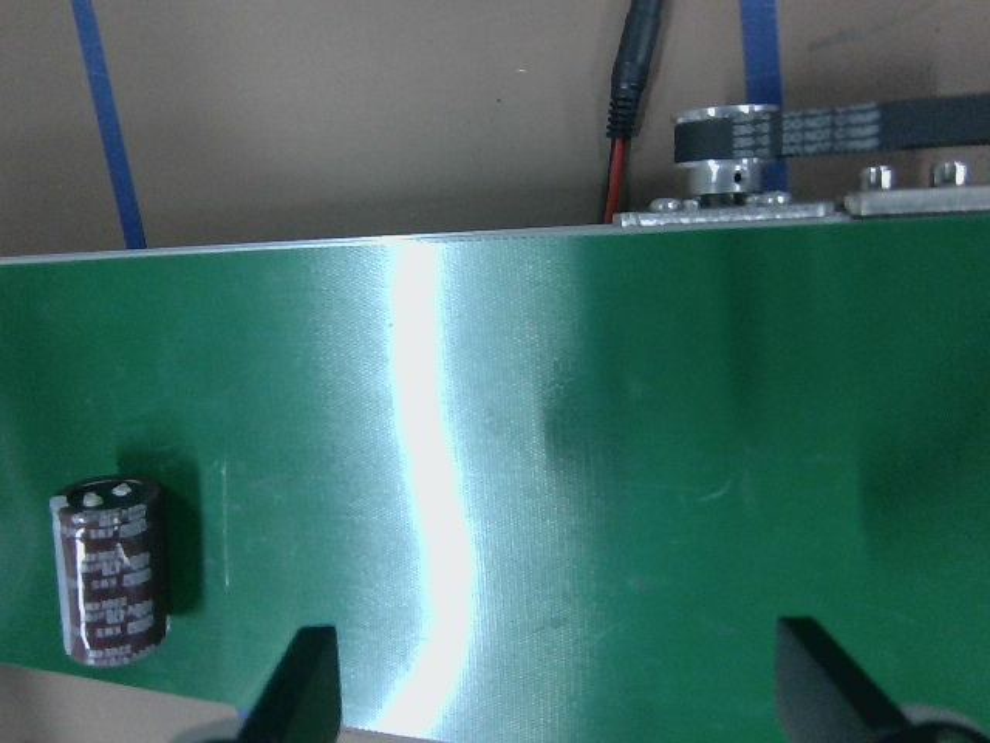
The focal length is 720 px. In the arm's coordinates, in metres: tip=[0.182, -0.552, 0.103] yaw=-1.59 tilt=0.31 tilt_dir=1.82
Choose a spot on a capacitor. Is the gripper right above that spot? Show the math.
Capacitor: at (109, 519)
Where the gripper would land: (581, 569)
Offset right in the picture ≈ -0.139 m
Offset up in the picture ≈ 0.007 m
Picture right, in the arm's axes = (cos(yaw), sin(yaw)) = (cos(-1.59), sin(-1.59)) = (-0.019, -1.000)
Picture up, in the arm's axes = (-sin(yaw), cos(yaw)) = (1.000, -0.019)
Move = offset right × picture right + offset up × picture up = -0.139 × (-0.019, -1.000) + 0.007 × (1.000, -0.019) = (0.010, 0.139) m
New position = tip + move = (0.182, -0.552) + (0.010, 0.139) = (0.192, -0.413) m
Distance to move = √(0.010² + 0.139²) = 0.139 m
Lined up (within 0.02 m)? 0.139 ≥ 0.02, so no
